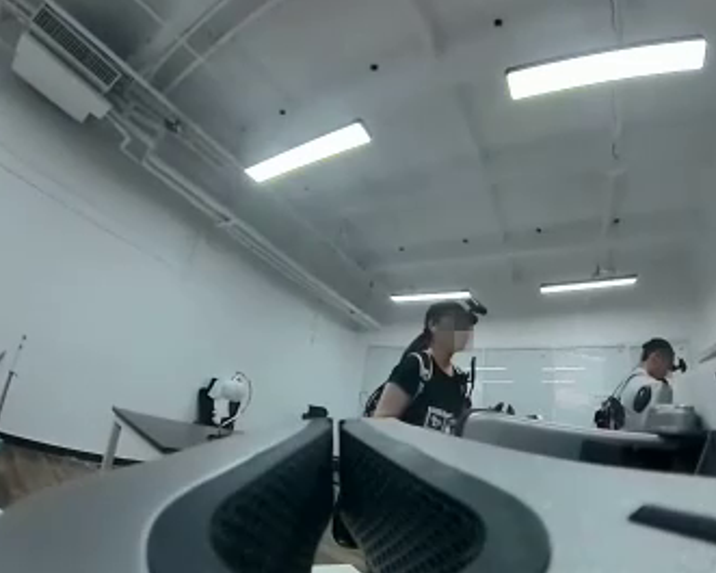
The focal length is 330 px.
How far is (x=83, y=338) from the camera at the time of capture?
2301 mm

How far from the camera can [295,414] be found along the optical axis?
4.554 metres

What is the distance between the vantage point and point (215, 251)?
3.585 meters

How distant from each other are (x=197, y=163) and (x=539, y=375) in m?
5.296

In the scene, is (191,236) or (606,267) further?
(606,267)

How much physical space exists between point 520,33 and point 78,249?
157.48 inches

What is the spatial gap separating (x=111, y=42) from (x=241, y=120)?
145.5 cm

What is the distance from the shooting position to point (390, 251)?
17.127 feet

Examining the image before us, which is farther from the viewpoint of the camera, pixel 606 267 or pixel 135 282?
pixel 606 267

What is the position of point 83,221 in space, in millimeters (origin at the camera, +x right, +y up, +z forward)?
(-2459, 553, 2309)

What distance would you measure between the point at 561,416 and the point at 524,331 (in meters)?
1.345

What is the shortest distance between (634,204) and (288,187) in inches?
171.38

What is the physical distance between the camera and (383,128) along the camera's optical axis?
2.939 meters

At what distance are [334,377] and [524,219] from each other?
3.838 metres

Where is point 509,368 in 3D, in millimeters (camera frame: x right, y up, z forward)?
(2275, -1251, 4628)

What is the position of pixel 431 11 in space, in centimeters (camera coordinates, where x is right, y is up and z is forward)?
(55.0, 192.5, 182.3)

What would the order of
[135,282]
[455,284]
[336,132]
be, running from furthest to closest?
1. [455,284]
2. [135,282]
3. [336,132]

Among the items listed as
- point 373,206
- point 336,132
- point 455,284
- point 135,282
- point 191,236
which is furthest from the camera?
point 455,284

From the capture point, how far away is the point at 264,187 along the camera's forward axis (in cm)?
303.8

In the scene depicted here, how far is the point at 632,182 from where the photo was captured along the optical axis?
2949 millimetres

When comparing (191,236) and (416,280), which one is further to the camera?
(416,280)

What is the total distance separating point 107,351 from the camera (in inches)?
97.84

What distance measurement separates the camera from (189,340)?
3241mm
